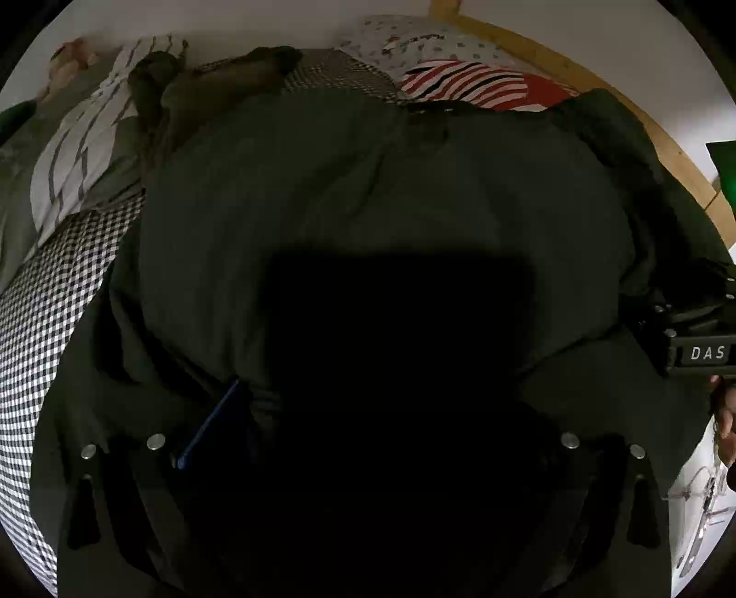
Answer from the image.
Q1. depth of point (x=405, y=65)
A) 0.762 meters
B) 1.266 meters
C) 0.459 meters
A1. C)

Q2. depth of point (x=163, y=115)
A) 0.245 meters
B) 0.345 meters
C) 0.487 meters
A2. A)

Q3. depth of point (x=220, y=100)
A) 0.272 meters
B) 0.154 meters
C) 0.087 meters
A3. A)

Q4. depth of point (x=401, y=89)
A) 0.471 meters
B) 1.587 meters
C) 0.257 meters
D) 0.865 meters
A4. A)

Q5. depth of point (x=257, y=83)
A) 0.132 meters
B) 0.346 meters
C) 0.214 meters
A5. B)

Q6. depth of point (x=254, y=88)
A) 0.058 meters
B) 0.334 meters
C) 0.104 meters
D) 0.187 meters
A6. B)

